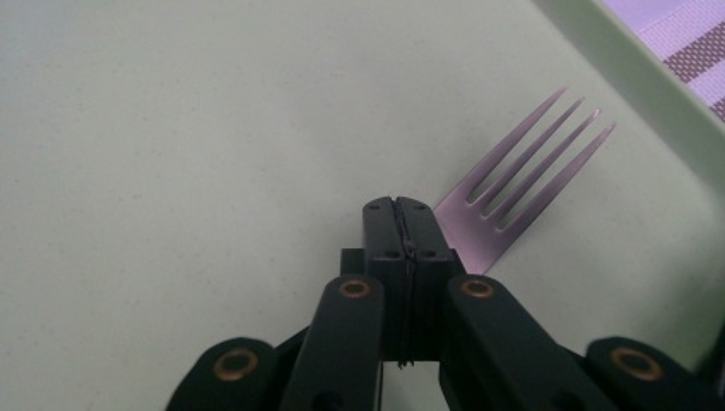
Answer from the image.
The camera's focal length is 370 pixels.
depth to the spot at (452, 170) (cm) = 12.2
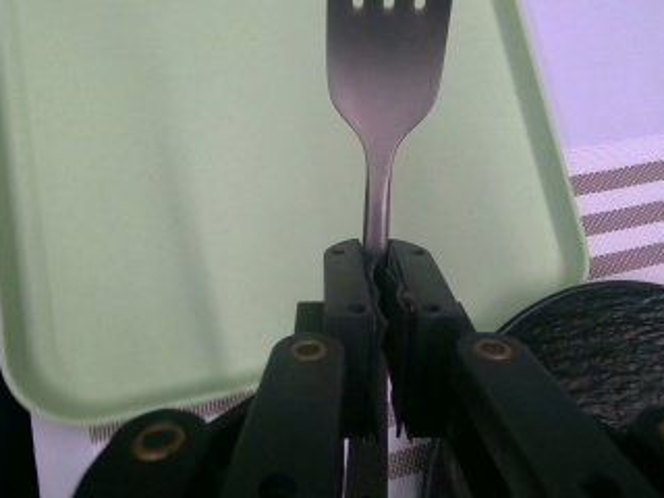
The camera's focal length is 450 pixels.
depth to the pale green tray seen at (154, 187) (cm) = 21.0
